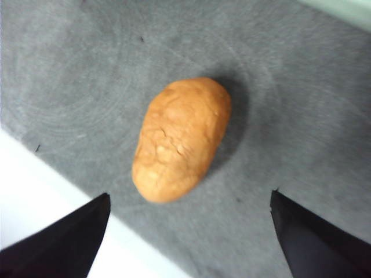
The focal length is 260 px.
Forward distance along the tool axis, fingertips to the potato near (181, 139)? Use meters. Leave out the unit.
0.042
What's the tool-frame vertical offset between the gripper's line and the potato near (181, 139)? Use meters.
0.014 up
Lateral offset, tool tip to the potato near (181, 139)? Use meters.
0.006 to the left
